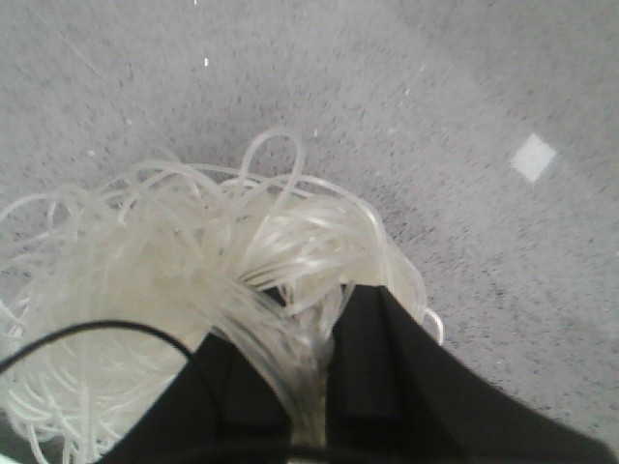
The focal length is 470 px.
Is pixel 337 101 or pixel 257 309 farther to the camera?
pixel 337 101

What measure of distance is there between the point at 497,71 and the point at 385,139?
122 millimetres

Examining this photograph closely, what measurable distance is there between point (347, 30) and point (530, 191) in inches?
7.26

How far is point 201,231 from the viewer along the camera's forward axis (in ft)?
0.518

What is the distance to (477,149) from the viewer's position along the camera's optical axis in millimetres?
358

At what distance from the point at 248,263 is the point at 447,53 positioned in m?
0.315

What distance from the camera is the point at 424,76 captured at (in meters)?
0.368

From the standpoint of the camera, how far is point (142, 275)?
16.7 centimetres

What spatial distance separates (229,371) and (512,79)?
37.5 cm

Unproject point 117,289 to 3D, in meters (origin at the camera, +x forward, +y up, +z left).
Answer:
(0.175, -0.029, 0.071)

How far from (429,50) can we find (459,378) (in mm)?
346

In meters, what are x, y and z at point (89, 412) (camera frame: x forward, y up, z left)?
(0.162, -0.068, 0.075)

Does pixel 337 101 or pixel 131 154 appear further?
pixel 337 101

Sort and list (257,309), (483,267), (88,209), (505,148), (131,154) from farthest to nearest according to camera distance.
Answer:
(505,148), (483,267), (131,154), (88,209), (257,309)

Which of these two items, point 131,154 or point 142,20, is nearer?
point 131,154

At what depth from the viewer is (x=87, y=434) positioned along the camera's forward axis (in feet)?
0.532

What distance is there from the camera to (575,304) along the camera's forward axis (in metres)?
0.335

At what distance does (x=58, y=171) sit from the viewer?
28.7 centimetres

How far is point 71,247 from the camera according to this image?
240 mm

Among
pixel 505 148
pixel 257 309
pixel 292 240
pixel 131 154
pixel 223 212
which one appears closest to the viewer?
pixel 257 309

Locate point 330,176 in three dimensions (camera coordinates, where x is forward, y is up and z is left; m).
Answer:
(0.324, 0.023, -0.014)

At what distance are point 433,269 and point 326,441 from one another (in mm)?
251

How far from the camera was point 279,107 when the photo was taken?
33.2 centimetres
